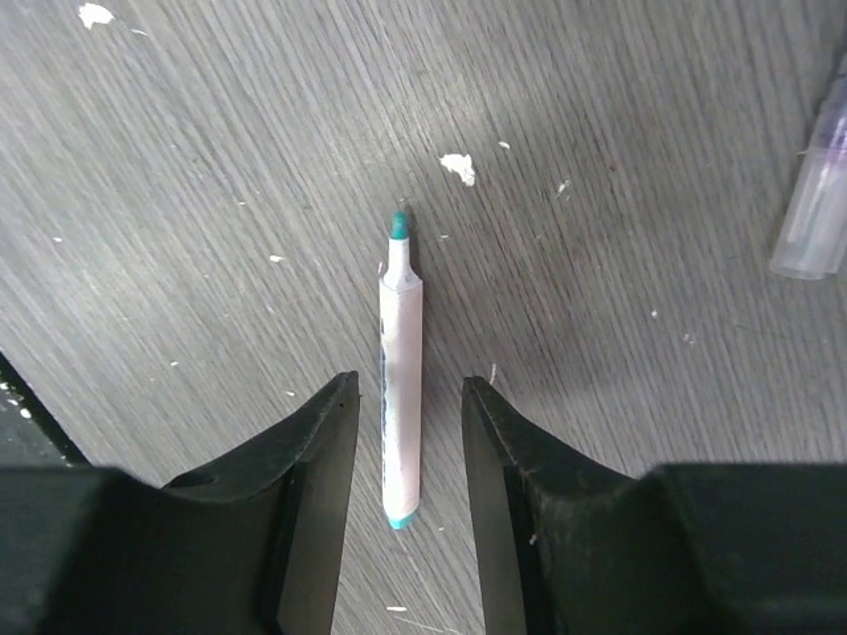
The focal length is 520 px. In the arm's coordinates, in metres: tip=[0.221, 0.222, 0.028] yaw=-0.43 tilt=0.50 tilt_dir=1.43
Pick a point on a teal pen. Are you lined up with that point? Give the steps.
Teal pen: pixel (401, 331)
Spot straight below the gripper: (416, 364)
Error right in the picture ≈ -0.004 m
Error up in the picture ≈ 0.013 m
Picture right, in the arm's axes = (cos(yaw), sin(yaw)) = (cos(-0.43), sin(-0.43)) = (0.909, -0.417)
Picture up, in the arm's axes = (-sin(yaw), cos(yaw)) = (0.417, 0.909)
Move = error right × picture right + error up × picture up = -0.004 × (0.909, -0.417) + 0.013 × (0.417, 0.909) = (0.002, 0.013) m
Goal = tip + move = (0.221, 0.222) + (0.002, 0.013) = (0.223, 0.235) m
Distance to move = √(0.002² + 0.013²) = 0.013 m
Lined up (within 0.02 m)? 0.013 < 0.02, so yes
